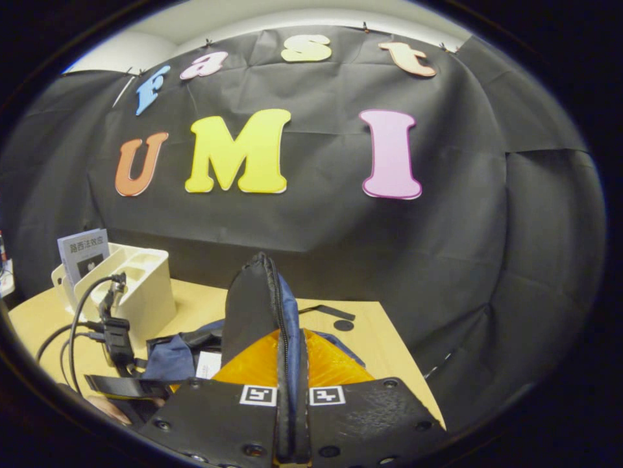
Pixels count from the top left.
The distance from the camera to the spot at pixel x=133, y=259 is thirty-eight centimetres.
The distance from the camera to the white bookshelf at x=138, y=285 is thirty centimetres.
The distance from the camera to the spot at pixel x=181, y=320 is forty-three centimetres.
